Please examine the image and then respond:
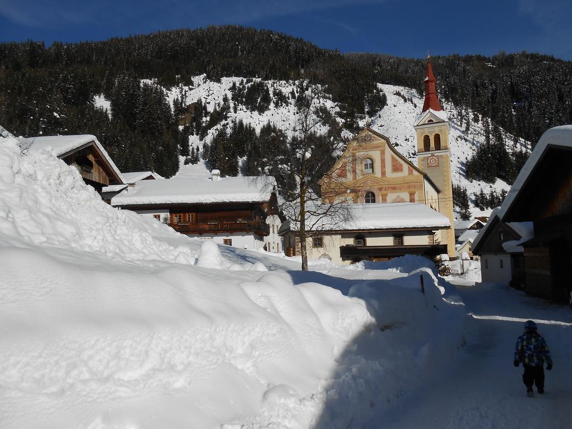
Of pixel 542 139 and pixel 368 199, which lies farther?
pixel 368 199

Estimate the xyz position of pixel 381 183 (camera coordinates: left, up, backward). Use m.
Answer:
(-10.51, 3.42, -46.34)

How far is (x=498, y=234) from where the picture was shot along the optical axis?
3072cm

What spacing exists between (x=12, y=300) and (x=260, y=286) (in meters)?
3.57

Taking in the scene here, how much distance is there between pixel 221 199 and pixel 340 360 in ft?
108

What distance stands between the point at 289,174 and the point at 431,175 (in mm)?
35808

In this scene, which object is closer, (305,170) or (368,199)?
(305,170)

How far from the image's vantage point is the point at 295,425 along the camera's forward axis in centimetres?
477

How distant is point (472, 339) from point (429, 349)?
388 centimetres

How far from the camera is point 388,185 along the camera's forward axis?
4628 cm

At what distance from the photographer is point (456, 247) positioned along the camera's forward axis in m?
66.7

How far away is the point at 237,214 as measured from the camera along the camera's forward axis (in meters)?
39.2

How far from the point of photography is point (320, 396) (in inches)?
213

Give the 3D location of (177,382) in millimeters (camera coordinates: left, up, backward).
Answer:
(1126, -1749, -4375)

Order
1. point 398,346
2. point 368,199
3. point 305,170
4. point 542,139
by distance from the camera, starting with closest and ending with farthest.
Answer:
point 398,346 → point 542,139 → point 305,170 → point 368,199

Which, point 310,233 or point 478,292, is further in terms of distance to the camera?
point 478,292

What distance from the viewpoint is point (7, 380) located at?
337 cm

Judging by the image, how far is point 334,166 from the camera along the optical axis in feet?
74.1

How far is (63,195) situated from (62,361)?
8667 millimetres

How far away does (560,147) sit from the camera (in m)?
14.2

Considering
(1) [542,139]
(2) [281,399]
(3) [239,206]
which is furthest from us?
(3) [239,206]

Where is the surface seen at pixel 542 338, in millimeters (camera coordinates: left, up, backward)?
(-4277, -2071, -6996)

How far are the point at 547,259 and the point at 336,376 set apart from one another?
17147mm
